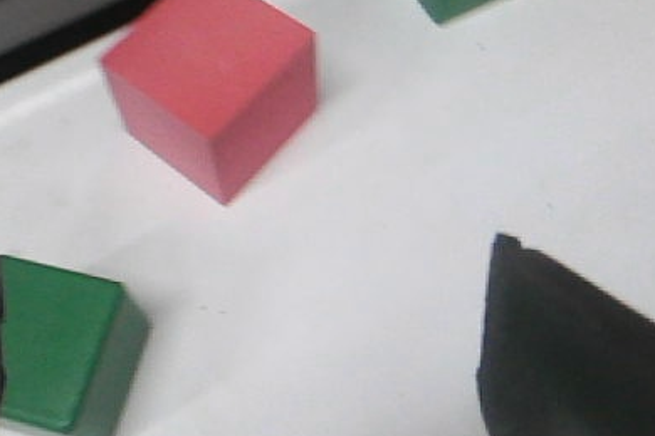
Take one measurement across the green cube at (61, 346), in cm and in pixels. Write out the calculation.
Real size ≈ 5.0 cm
Opposite edges: (42, 432), (79, 274)
Size in pixels = sqrt((79 - 42)^2 + (432 - 274)^2) = 162 px
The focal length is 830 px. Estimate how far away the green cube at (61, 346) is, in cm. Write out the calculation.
Depth = focal length * real size / size in pixels = 830 * 5.0 / 162 = 25.6 cm
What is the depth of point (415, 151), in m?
0.342
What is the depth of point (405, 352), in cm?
30.3
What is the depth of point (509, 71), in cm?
35.6
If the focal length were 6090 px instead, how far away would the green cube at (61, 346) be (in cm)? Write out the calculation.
Depth = focal length * real size / size in pixels = 6090 * 5.0 / 162 = 188.0 cm
